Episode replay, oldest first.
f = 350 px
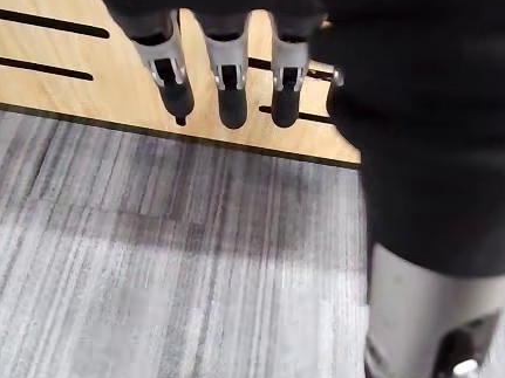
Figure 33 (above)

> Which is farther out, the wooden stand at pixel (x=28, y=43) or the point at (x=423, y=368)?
wooden stand at pixel (x=28, y=43)
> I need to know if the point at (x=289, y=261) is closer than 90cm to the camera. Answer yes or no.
Yes
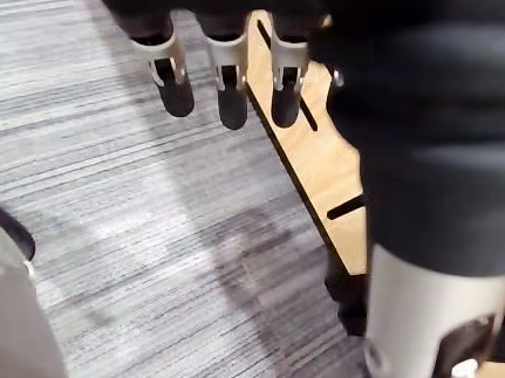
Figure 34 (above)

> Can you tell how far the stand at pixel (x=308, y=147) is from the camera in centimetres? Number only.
51.8
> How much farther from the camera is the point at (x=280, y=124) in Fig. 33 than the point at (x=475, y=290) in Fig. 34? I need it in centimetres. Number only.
13.2
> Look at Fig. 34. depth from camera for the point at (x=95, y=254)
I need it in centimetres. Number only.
52.9
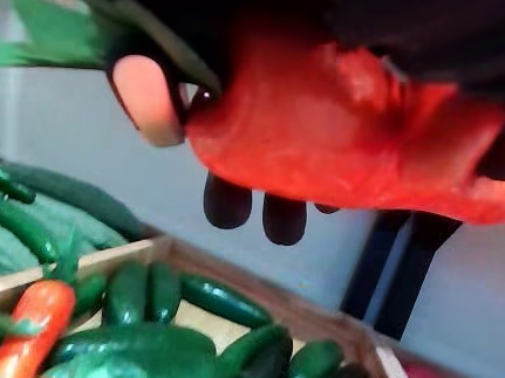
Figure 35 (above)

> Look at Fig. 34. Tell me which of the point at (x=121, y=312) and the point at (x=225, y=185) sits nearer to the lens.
point at (x=121, y=312)
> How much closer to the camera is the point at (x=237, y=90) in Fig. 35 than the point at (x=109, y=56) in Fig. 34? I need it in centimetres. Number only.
54.4
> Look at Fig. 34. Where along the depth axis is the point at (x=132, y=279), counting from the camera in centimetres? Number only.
53.1
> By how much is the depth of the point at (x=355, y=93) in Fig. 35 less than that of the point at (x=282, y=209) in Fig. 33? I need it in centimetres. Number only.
55.4
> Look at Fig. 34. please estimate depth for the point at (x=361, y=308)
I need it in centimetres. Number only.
56.2
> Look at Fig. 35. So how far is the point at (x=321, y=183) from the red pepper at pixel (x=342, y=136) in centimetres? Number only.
1.5
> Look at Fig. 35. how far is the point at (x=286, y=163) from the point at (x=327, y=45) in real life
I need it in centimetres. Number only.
3.2
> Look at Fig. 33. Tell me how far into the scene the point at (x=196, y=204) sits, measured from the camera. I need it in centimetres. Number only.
62.7
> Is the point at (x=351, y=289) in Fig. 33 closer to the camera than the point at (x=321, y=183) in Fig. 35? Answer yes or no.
No
